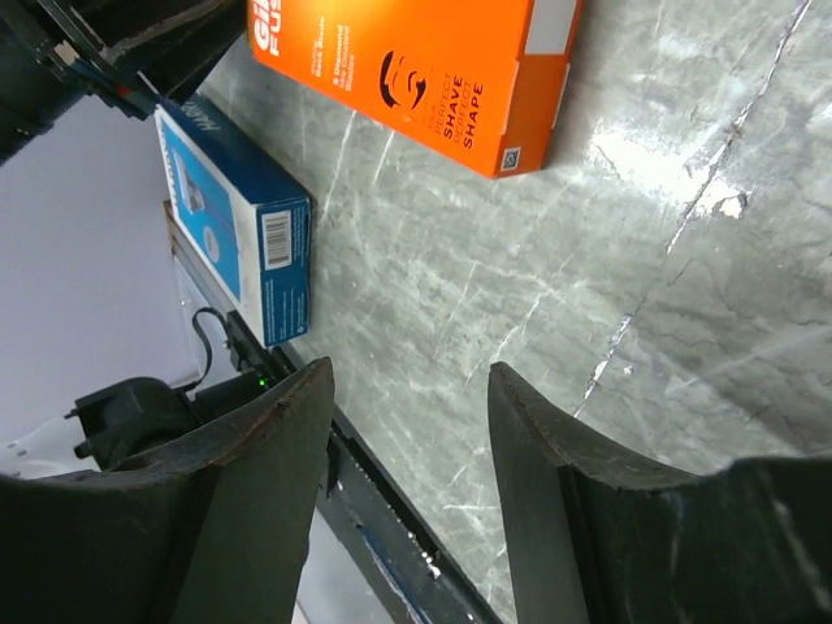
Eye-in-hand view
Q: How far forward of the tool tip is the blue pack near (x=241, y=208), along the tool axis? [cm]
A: 15.9 centimeters.
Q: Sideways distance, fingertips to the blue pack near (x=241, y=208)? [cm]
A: Left: 10.6 centimeters.
